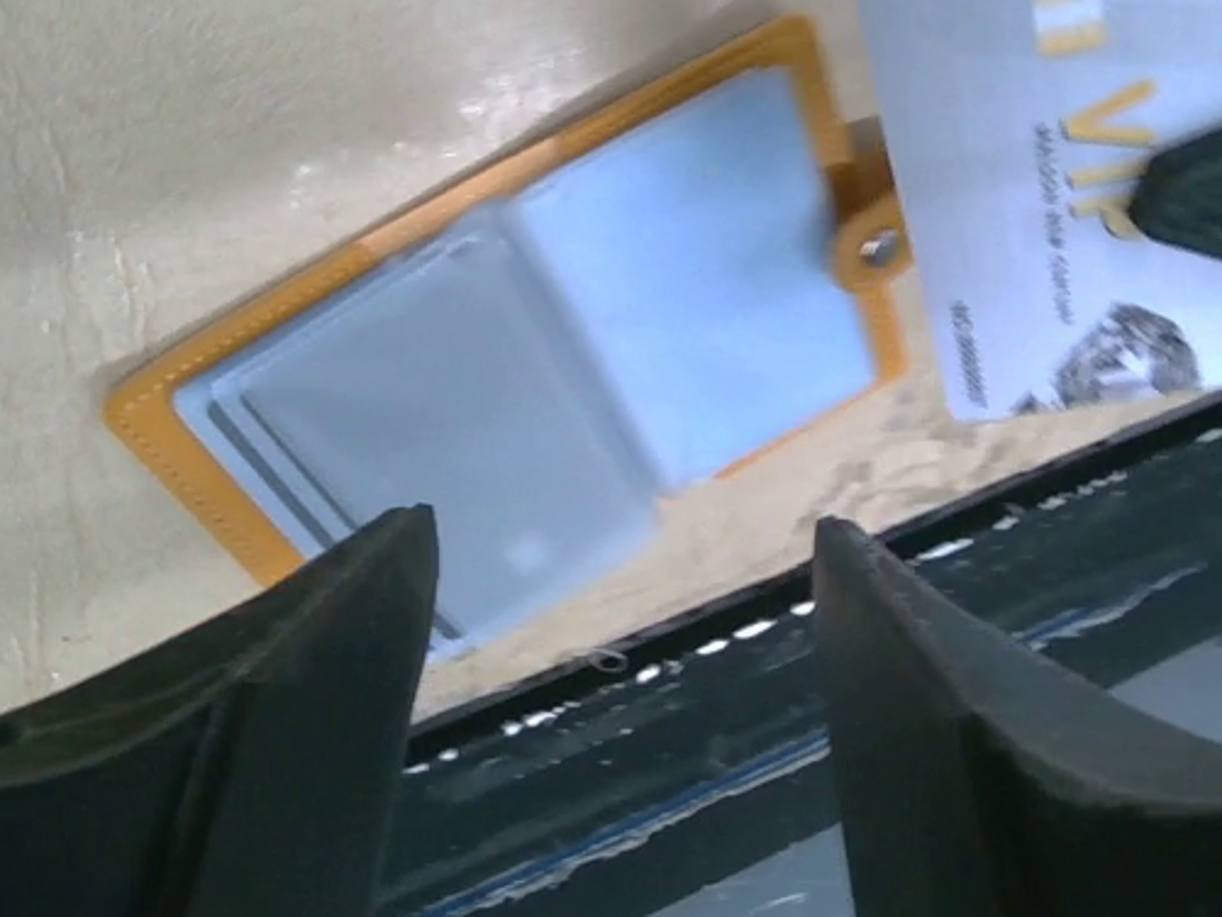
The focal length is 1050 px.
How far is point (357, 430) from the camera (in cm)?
21.4
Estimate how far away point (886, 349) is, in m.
0.263
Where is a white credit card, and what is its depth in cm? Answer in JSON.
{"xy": [1067, 52], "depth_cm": 13.9}
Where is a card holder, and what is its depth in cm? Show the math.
Location: (593, 325)
Opposite edges: (232, 550), (869, 175)
Span in pixels = sqrt((869 - 232)**2 + (550 - 175)**2) = 739 px
Real span ~ 16.0 cm
Distance from the camera = focal length * real span / span in pixels = 1050 * 16.0 / 739 = 22.7 cm
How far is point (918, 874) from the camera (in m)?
0.086
